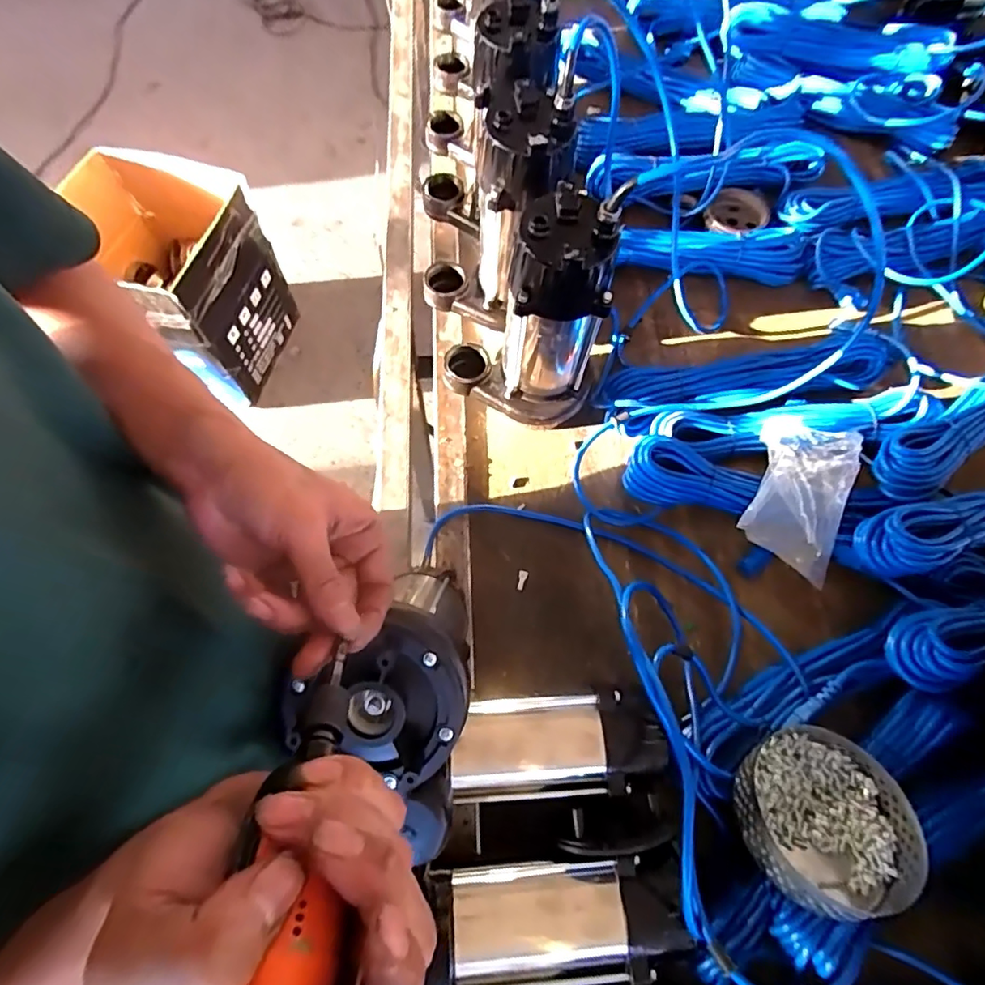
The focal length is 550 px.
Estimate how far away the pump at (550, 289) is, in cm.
54.4
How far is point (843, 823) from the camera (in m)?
0.43
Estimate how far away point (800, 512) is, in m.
0.56
